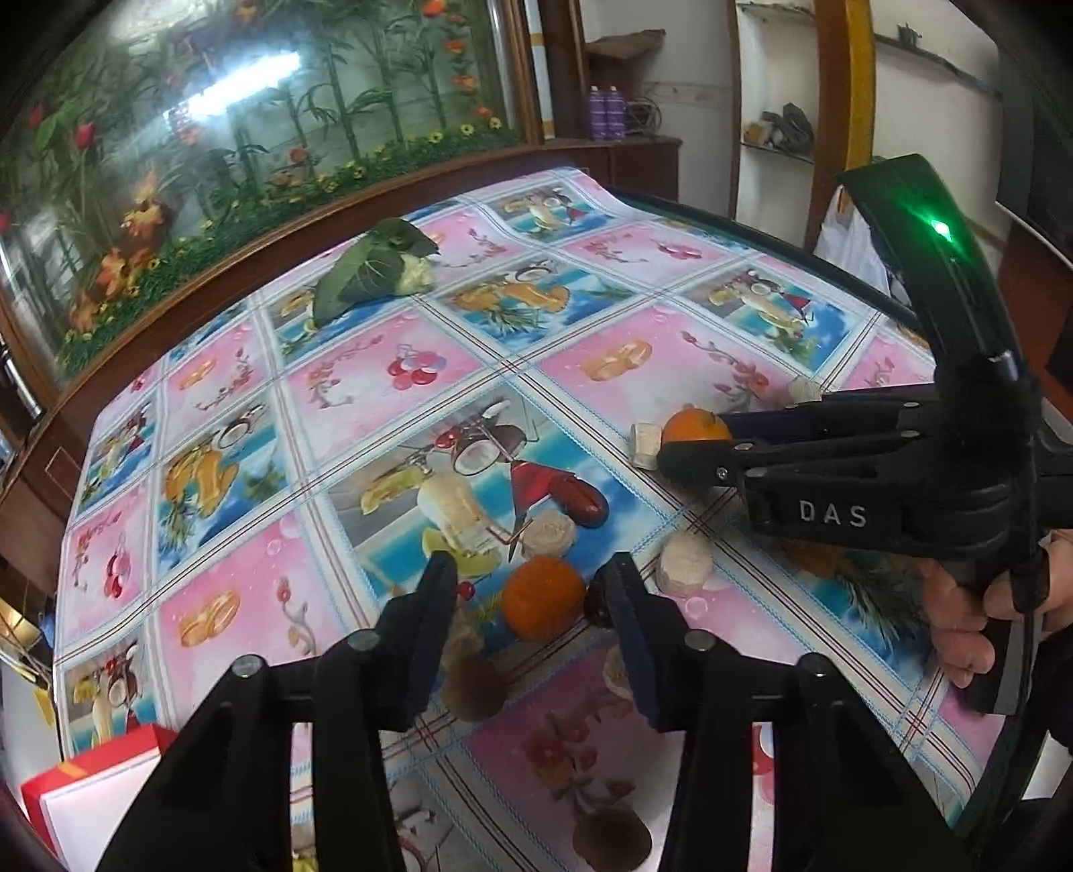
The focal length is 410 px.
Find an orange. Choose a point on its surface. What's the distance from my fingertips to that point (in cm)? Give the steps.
Where the fingertips would meet: pixel (531, 562), depth ≈ 13.1 cm
Orange: pixel (542, 601), depth ≈ 13.4 cm
Forward = object depth − fingertip depth = 13.4 − 13.1 = 0.3 cm
Right of the fingertips ≈ 0.4 cm
Down from the fingertips ≈ 1.5 cm
Distance = √(forward² + right² + down²) = √(0.3² + 0.4² + 1.5²) = 1.6 cm
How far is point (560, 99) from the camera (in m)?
1.12
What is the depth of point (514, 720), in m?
0.13
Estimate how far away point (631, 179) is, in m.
1.22
